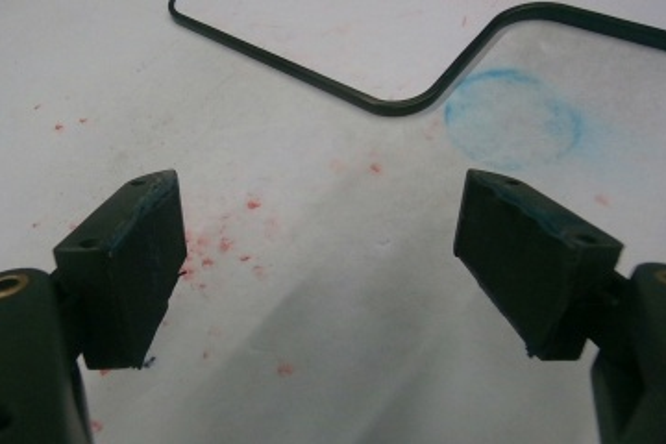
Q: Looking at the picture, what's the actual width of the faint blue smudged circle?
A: 0.045 meters
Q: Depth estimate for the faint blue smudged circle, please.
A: 0.143 meters
